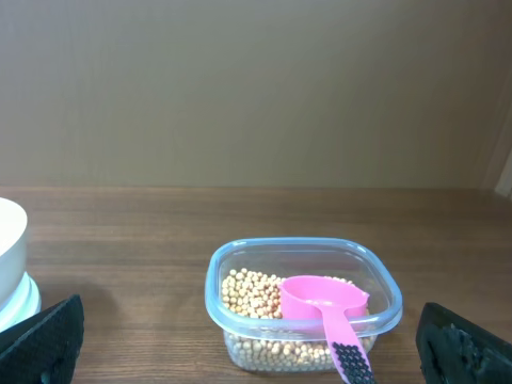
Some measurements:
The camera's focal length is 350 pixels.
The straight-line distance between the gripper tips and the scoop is 24 cm.
